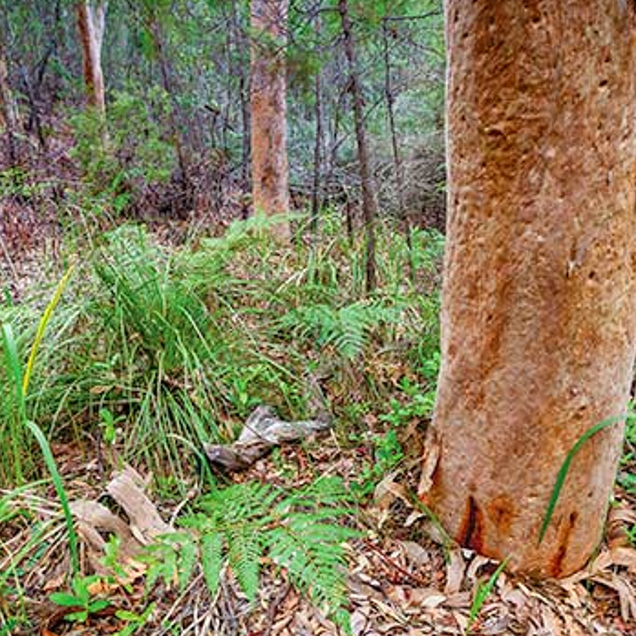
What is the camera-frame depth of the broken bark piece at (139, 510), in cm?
172.2
